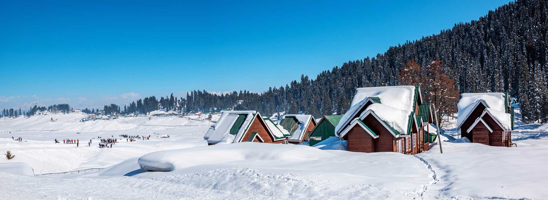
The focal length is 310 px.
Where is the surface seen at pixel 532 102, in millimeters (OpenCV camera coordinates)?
(56389, 468, 68125)

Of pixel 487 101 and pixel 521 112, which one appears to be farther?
pixel 521 112

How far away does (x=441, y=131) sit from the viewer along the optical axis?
36.4m

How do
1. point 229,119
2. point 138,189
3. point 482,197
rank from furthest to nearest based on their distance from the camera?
point 229,119 > point 138,189 > point 482,197

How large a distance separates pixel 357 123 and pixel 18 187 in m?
19.9

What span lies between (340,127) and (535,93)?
216 ft

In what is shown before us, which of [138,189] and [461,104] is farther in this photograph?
[461,104]

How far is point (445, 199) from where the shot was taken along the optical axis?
9.23 m

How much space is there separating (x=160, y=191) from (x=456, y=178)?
11.7 meters

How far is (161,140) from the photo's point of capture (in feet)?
246

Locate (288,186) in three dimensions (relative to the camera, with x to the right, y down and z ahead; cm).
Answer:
(55, 320, 1153)

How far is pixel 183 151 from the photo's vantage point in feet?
63.4

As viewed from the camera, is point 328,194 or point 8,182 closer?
point 328,194

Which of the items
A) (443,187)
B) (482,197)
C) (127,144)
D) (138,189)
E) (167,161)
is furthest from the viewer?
(127,144)

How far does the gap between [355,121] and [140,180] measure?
15.0 m

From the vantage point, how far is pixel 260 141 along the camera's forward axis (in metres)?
30.7

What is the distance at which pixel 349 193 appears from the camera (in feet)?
33.5

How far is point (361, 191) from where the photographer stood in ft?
34.0

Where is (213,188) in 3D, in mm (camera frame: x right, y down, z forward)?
(-2481, 3625, 12758)

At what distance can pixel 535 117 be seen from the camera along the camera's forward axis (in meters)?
66.9

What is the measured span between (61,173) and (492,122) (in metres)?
40.5

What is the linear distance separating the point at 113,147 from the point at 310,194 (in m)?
49.9

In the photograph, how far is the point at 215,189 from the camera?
41.2ft
